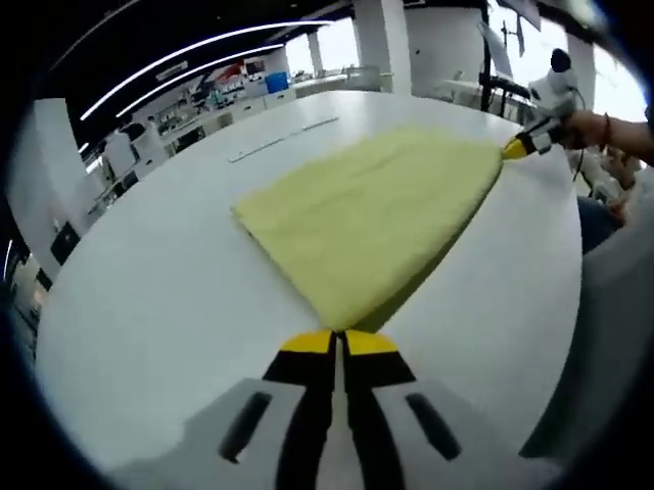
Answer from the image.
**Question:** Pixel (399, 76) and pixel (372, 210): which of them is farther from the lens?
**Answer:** Pixel (399, 76)

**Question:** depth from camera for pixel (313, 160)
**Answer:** 31.7 centimeters

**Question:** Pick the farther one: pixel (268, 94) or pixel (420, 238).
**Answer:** Pixel (268, 94)

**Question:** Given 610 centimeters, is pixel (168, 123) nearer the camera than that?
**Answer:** Yes

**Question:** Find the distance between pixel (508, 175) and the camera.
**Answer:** 23.0 centimeters

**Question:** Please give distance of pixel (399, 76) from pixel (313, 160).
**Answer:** 443.9 centimeters

